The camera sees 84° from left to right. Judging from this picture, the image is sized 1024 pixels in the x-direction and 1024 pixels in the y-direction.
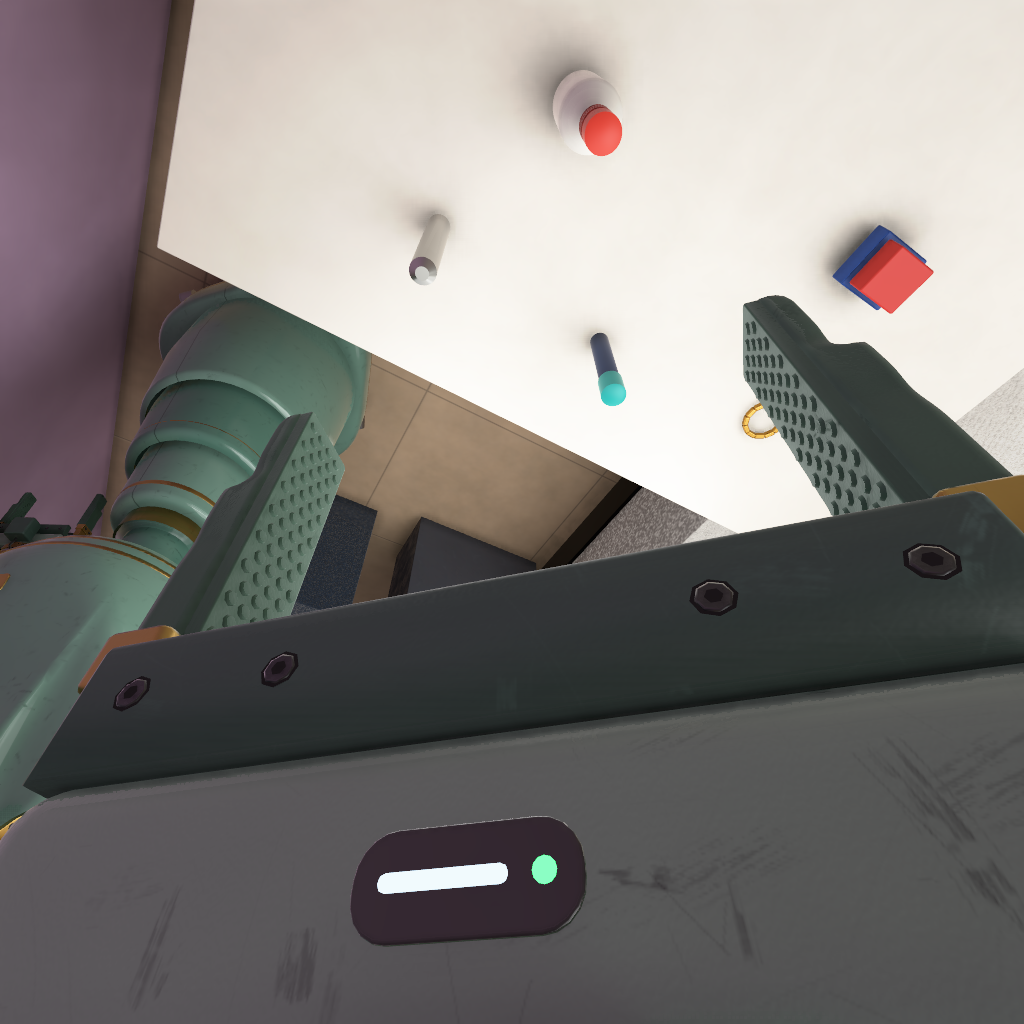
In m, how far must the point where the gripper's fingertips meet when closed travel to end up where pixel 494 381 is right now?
0.580

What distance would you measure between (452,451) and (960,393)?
1256 millimetres

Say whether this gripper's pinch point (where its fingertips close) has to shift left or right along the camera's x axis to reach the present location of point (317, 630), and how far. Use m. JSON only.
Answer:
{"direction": "left", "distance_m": 0.027}

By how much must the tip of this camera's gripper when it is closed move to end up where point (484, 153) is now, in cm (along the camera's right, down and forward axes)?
(-3.0, -31.8, 40.3)

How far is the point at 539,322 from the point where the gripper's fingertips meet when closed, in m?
0.549

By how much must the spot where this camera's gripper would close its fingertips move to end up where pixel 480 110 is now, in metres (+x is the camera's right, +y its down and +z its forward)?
(-0.032, -0.344, 0.381)

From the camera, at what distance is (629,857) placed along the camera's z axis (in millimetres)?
43

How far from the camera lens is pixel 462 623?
6.5 centimetres

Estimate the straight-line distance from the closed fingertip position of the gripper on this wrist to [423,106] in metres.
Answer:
0.520

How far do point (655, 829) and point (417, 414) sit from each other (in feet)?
5.425

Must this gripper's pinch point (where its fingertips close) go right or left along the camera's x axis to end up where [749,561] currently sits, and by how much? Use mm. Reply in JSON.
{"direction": "right", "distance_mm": 23}

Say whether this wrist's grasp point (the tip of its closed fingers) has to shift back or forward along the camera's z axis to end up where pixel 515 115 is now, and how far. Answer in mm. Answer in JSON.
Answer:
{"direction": "forward", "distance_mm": 383}

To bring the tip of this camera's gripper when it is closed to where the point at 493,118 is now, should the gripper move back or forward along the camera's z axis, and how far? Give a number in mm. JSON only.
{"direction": "forward", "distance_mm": 385}

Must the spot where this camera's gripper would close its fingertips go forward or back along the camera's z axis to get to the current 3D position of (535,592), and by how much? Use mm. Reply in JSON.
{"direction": "back", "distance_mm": 83}

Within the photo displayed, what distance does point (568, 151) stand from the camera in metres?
0.552

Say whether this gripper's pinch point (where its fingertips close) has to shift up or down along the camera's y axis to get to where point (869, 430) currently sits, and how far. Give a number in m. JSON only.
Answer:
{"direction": "down", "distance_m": 0.018}

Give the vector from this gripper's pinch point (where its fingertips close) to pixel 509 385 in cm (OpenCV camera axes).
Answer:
(-0.6, -12.9, 56.8)

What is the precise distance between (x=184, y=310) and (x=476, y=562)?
3.526ft

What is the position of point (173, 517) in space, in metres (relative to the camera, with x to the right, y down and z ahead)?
(-0.505, 0.008, 0.847)

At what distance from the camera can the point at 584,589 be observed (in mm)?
64
